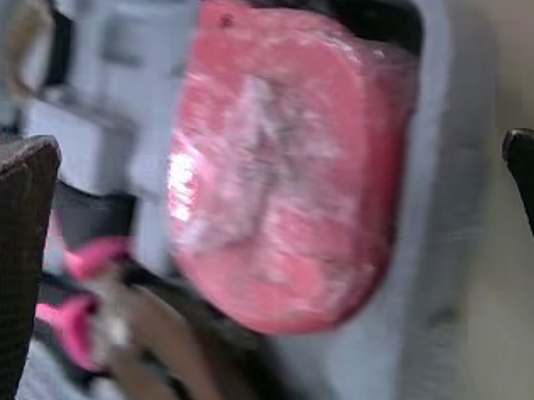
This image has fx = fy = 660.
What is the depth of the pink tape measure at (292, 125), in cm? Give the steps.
Physical size ≈ 5.6 cm
Endpoints: (258, 332), (312, 12)
Size in the image = √((312 - 258)² + (332 - 12)²) = 325 px
Depth = focal length × physical size / size in the image = 660 × 5.6 / 325 = 11.4 cm
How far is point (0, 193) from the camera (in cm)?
7.7
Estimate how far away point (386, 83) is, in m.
0.098
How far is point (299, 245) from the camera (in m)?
0.106
